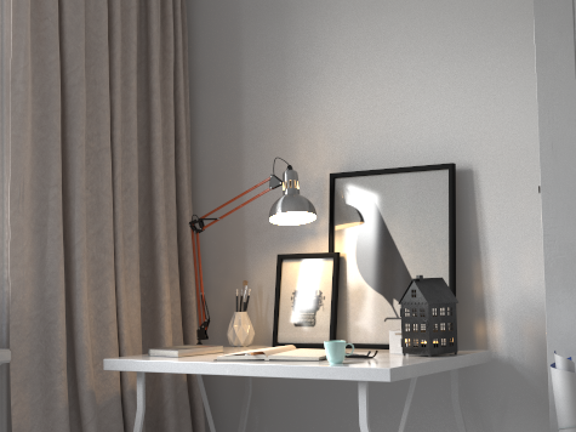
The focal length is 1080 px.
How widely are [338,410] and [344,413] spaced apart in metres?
0.03

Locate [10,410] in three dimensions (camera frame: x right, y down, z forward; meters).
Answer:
(-0.91, 0.64, 3.59)

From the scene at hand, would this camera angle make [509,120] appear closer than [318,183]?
Yes

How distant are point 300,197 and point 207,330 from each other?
0.81 meters

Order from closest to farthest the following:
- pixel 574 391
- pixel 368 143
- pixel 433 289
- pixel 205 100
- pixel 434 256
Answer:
1. pixel 574 391
2. pixel 433 289
3. pixel 434 256
4. pixel 368 143
5. pixel 205 100

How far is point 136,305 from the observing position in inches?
154

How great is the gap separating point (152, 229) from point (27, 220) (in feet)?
1.82

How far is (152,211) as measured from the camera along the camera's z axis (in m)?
4.01

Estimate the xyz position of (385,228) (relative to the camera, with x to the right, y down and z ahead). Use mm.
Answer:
(333, 43, 3674)

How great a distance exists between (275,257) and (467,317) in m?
0.81

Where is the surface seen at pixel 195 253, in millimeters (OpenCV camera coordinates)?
(-340, 136, 4006)

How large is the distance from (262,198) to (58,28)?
961 millimetres

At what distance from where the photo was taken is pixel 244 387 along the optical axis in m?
4.09

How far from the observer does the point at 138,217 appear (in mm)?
4052

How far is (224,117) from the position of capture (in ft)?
13.7

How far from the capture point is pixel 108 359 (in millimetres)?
3561

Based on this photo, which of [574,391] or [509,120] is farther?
[509,120]

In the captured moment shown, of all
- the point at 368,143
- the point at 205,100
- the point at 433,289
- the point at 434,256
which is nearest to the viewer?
the point at 433,289

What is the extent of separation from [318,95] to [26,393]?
4.75 ft

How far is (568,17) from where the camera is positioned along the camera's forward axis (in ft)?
10.6

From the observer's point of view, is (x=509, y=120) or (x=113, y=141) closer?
(x=509, y=120)

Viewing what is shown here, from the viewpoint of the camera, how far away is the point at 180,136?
164 inches

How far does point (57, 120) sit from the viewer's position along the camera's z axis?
366cm
